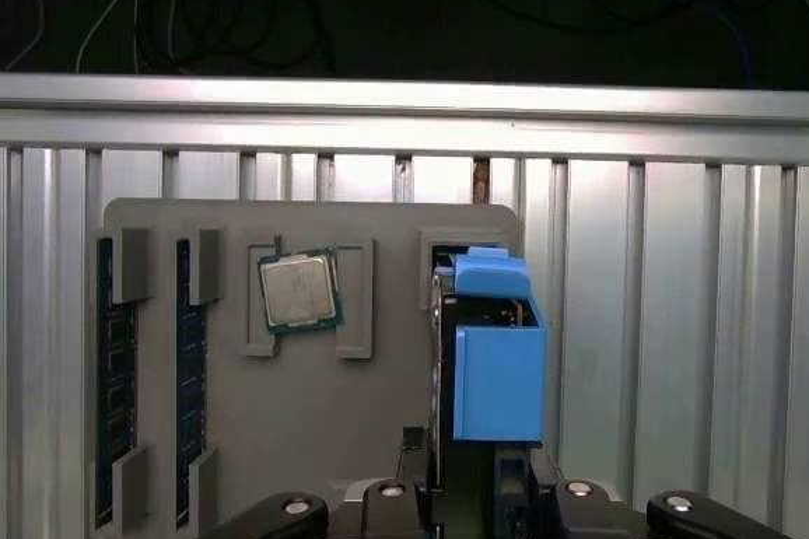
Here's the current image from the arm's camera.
**Question:** Could you estimate how far the processor chip is from the camera?
**Answer:** 0.263 m

**Question:** What width must the gripper clear to close on the processor chip?
**Answer:** 0.035 m

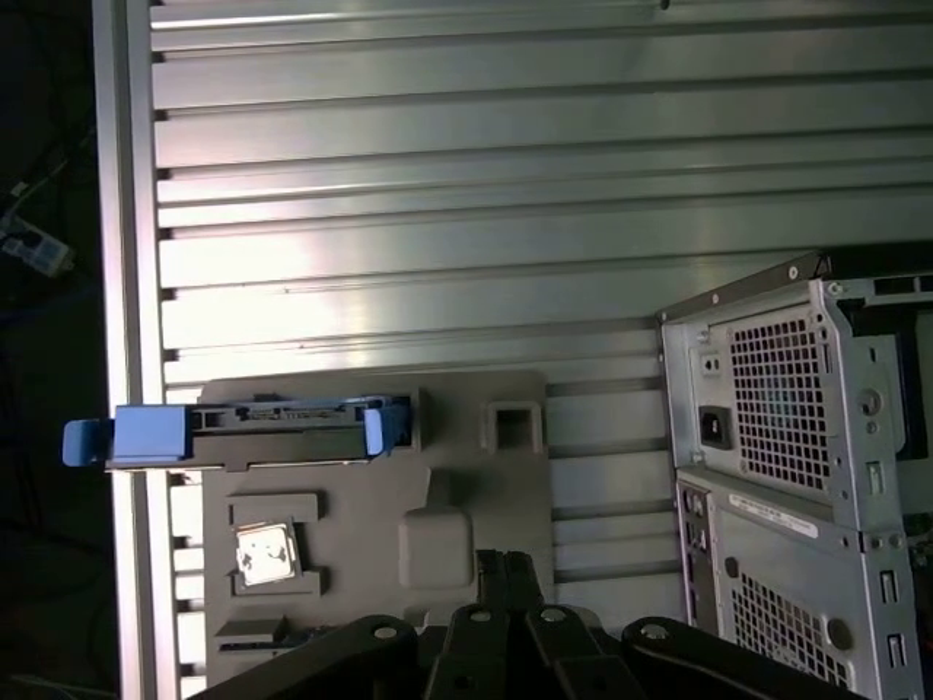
**Question:** Could you estimate how far the small silver chip is from the camera?
**Answer:** 0.344 m

**Question:** What width must the gripper clear to close on the small silver chip?
**Answer:** 0.035 m

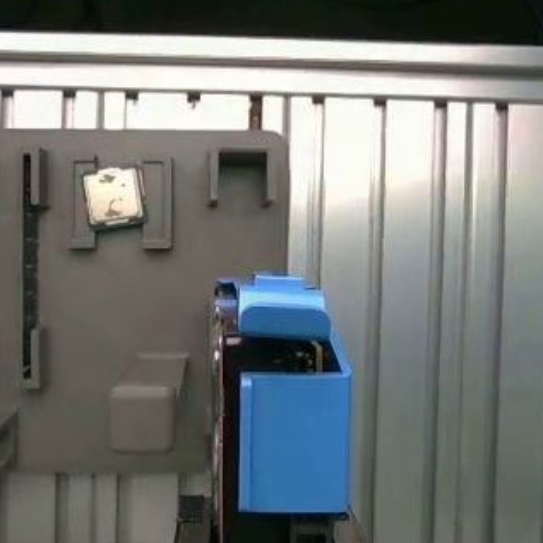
**Question:** Could you estimate how far the small chip is from the camera?
**Answer:** 0.412 m

**Question:** What width must the gripper clear to close on the small chip?
**Answer:** 0.035 m

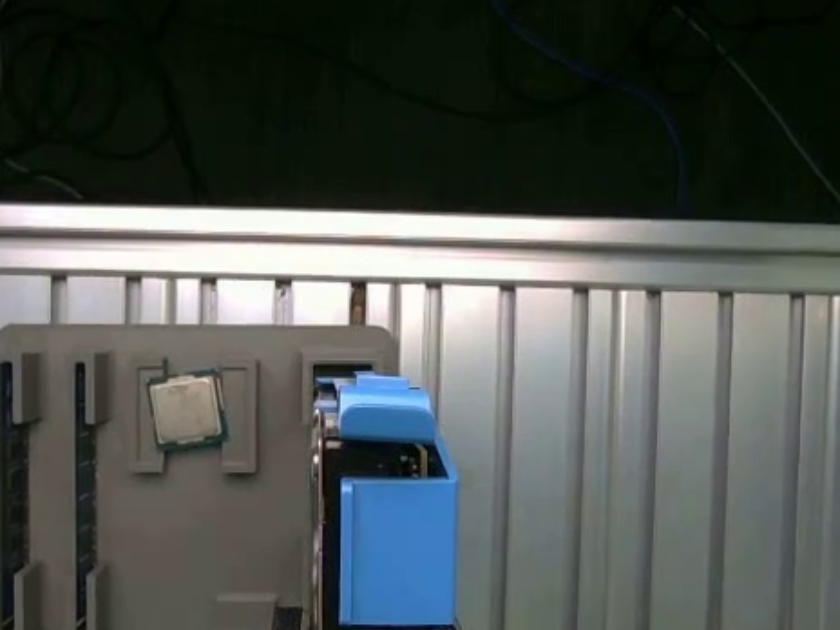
**Question:** Could you estimate how far the small chip is from the camera?
**Answer:** 0.359 m

